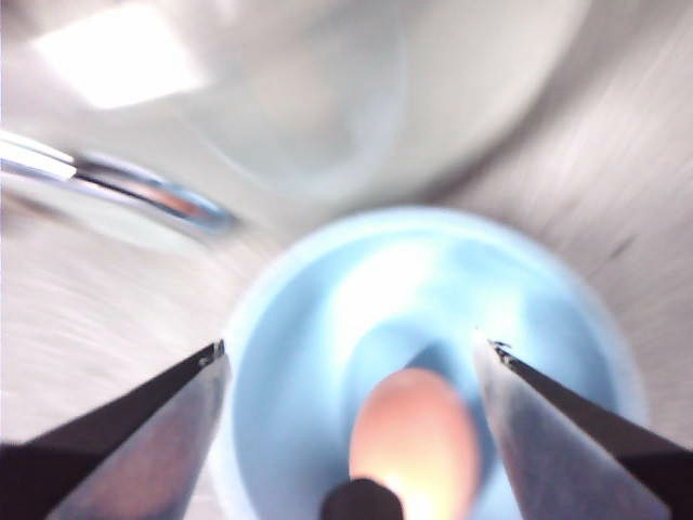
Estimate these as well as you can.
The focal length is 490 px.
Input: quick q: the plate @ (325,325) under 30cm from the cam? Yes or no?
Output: yes
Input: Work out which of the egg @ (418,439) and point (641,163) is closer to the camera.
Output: egg @ (418,439)
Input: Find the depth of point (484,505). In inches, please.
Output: 6.6
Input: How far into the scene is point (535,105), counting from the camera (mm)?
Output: 188
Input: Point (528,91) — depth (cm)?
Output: 18.8
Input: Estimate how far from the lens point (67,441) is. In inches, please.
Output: 3.1
